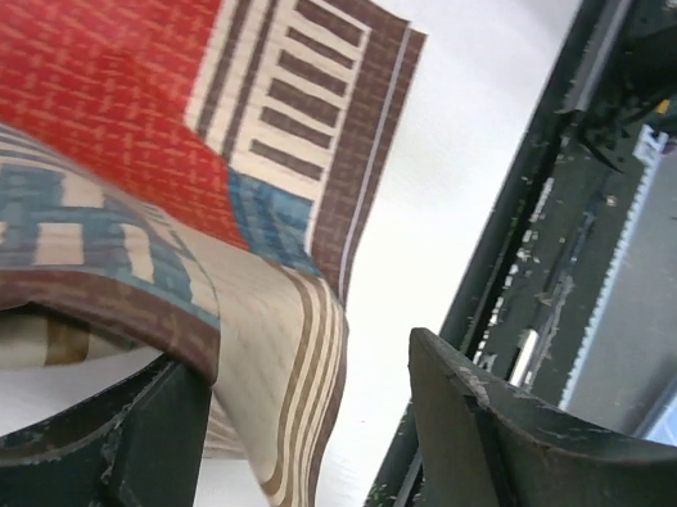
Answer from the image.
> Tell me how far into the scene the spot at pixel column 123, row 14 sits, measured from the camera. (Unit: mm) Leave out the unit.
304
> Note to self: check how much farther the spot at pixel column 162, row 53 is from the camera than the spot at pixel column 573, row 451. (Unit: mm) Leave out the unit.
253
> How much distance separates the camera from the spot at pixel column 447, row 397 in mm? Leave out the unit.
103
